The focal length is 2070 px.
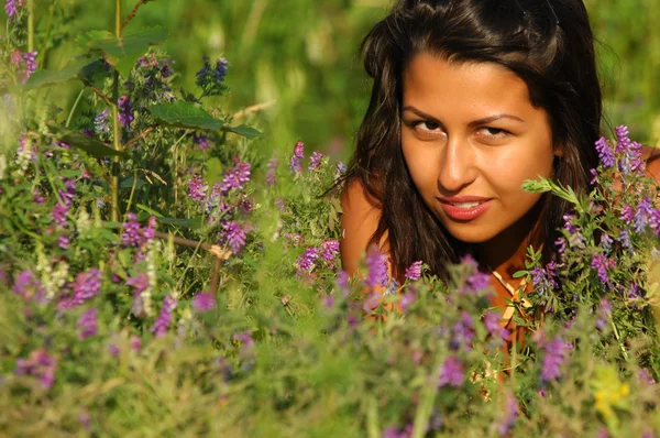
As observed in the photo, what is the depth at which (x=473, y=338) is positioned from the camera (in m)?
4.61

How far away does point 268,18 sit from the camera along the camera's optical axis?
12.9 m

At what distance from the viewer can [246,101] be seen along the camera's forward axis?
450 inches

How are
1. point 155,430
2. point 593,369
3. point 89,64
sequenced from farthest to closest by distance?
1. point 89,64
2. point 593,369
3. point 155,430

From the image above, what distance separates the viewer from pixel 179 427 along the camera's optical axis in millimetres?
3701

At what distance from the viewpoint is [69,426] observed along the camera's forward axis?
3.64 m

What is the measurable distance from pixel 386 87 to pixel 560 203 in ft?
2.51

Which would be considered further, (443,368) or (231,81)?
(231,81)

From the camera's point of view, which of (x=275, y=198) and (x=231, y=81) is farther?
(x=231, y=81)

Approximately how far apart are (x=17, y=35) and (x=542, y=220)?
1.87 m

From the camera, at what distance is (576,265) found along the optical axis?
18.8 ft

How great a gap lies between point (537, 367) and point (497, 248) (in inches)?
127

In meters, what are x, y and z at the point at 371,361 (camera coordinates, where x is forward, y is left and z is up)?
(3.82, -0.08, -0.26)

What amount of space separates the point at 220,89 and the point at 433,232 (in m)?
0.96

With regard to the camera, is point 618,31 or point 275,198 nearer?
point 275,198

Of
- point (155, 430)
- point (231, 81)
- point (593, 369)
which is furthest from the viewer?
point (231, 81)

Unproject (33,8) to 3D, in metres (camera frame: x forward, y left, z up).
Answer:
(6.59, 0.94, 0.67)

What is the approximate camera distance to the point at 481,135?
6.32m

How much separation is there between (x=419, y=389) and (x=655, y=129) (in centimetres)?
691

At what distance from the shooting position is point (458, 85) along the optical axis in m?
6.32

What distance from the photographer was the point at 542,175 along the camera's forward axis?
6590mm

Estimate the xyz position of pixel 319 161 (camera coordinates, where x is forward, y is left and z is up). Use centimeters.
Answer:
(693, 3, 19)

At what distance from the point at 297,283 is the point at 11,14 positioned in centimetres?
151
